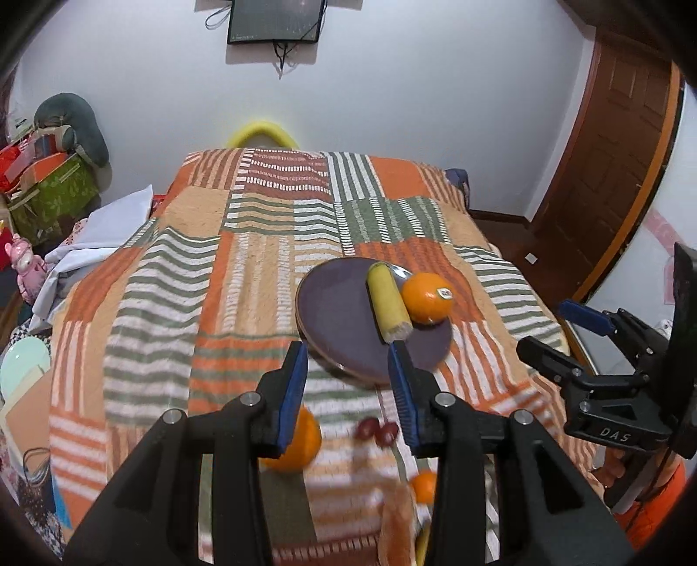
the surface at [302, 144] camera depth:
47.6 in
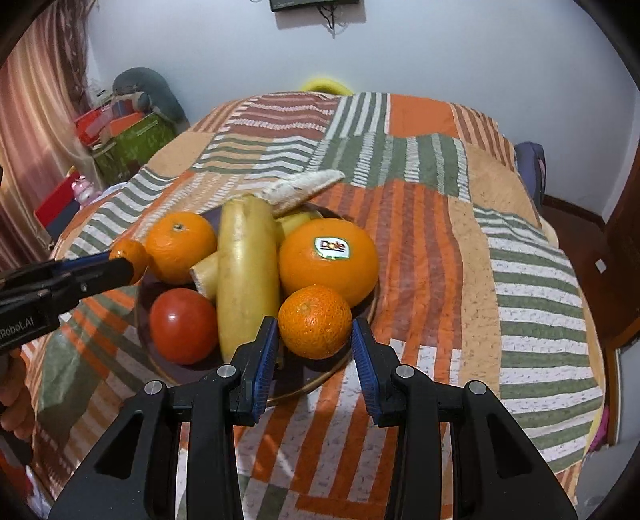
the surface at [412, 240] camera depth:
8.0 in
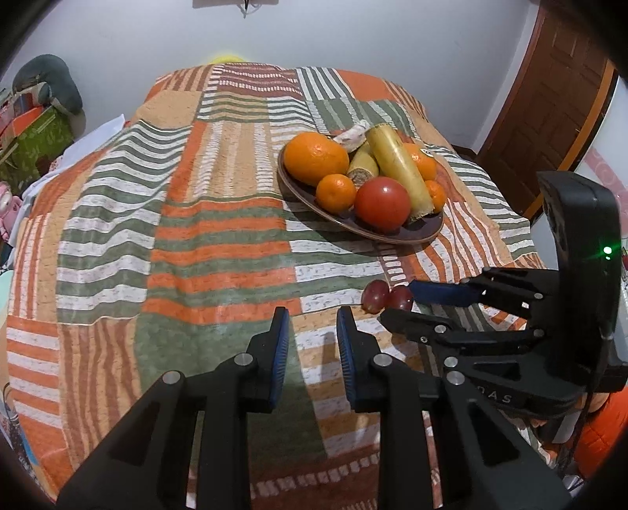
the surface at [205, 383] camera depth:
2.6 in
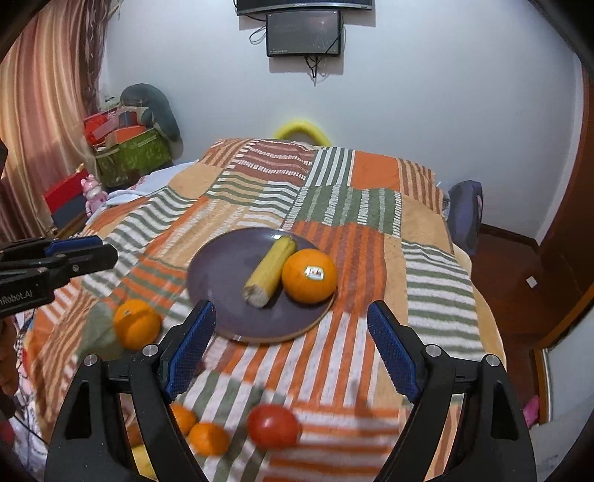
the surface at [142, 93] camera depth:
41.4 in
